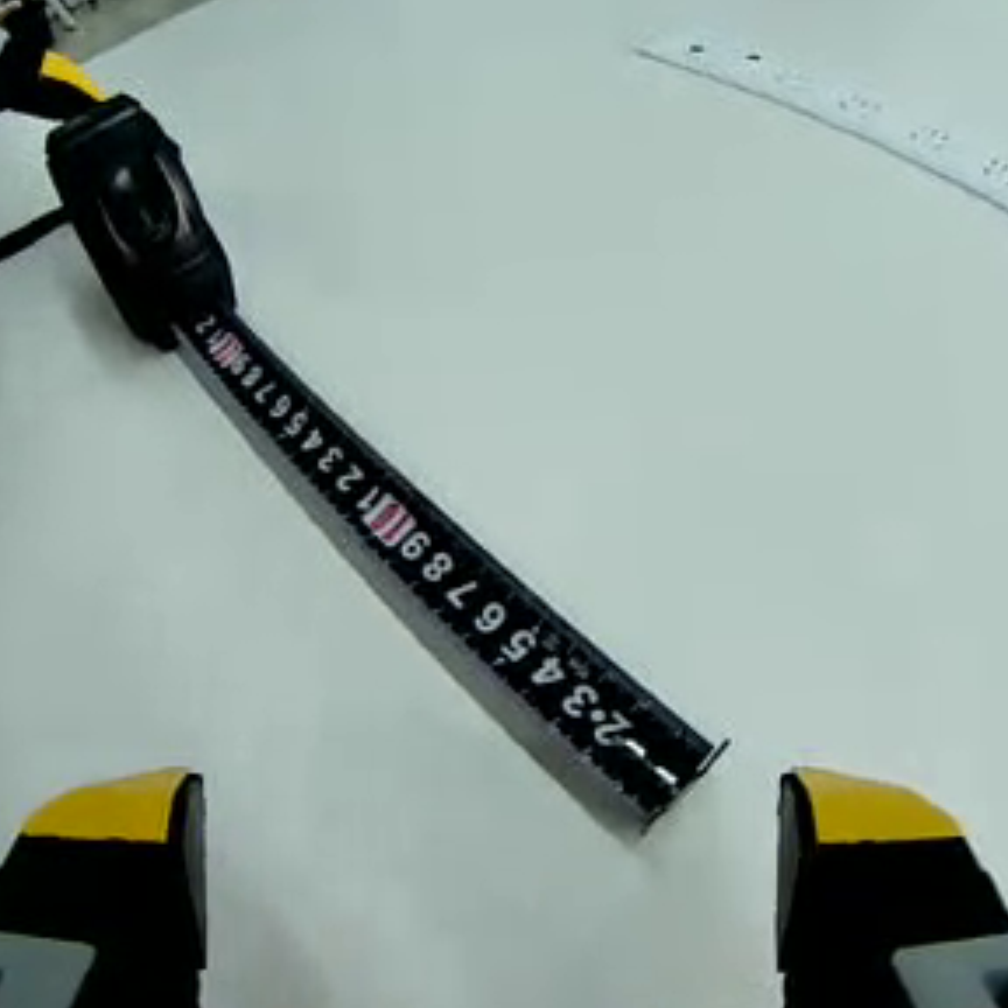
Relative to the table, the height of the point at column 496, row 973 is 0.0 cm.
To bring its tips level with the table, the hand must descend 3.8 cm.
